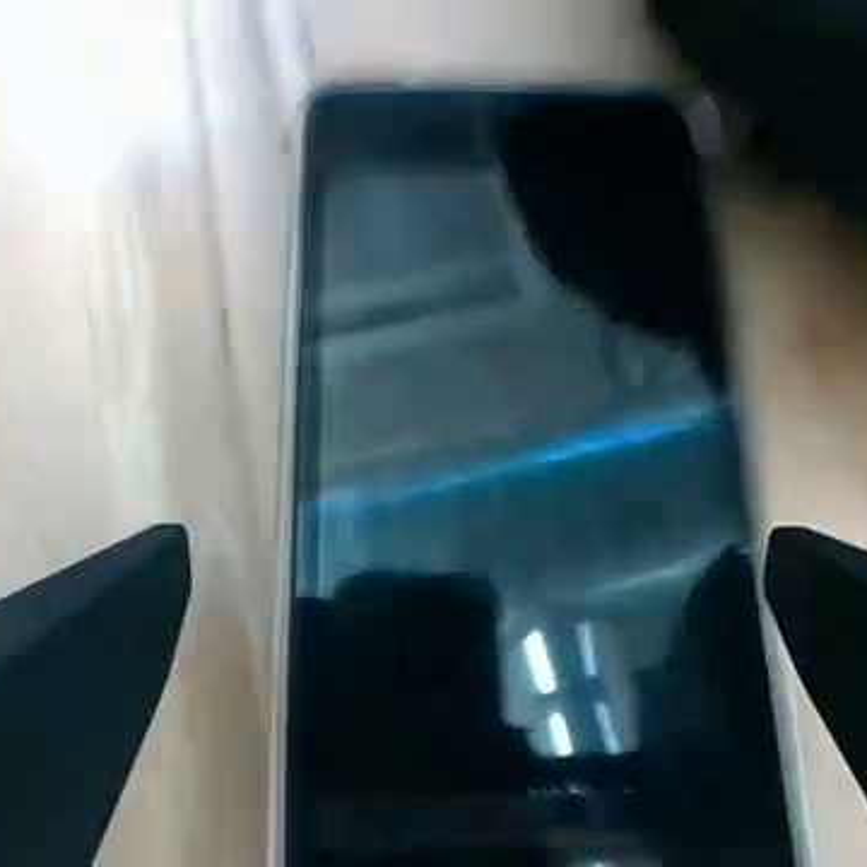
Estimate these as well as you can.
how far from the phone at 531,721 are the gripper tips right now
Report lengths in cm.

2.6 centimeters

